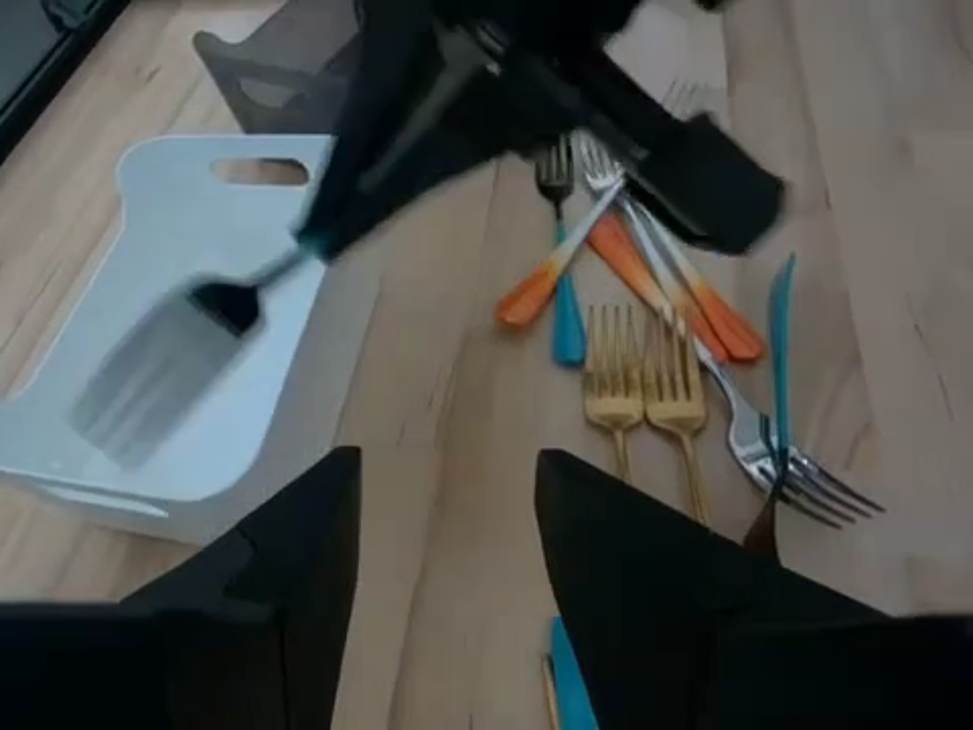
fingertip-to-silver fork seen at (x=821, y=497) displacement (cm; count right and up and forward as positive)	(+16.3, -8.6, +13.9)
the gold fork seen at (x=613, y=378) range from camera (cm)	31.3
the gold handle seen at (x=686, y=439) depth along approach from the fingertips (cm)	16.6
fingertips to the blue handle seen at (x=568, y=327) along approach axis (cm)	22.3
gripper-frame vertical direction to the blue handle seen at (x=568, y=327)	down
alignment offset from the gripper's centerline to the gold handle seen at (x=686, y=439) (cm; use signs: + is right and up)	(+11.6, -7.2)
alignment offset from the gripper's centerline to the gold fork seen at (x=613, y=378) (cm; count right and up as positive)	(+9.1, -5.5)
